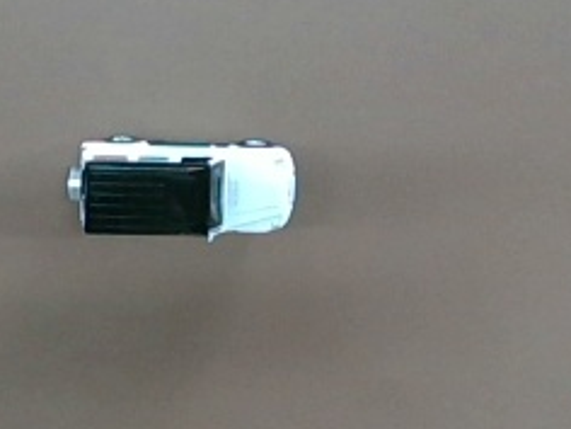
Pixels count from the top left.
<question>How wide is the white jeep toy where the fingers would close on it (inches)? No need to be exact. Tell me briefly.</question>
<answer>Just about 2 in.</answer>
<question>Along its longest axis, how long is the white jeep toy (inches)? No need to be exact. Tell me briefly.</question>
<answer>5 in, roughly.</answer>
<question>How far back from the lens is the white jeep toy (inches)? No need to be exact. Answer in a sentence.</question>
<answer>It's about 21 in away.</answer>
